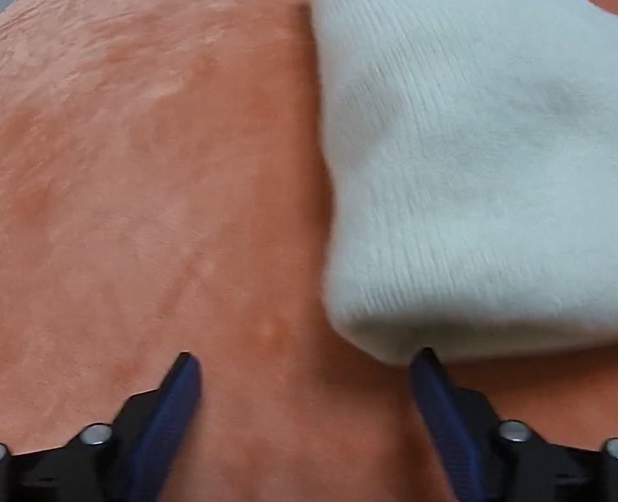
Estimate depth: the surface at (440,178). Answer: ~9.8 cm
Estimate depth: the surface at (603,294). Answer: ~8.8 cm
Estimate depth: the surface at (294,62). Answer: ~22.3 cm
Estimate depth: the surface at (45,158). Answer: ~18.6 cm
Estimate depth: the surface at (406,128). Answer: ~10.5 cm
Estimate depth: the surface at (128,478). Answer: ~6.3 cm
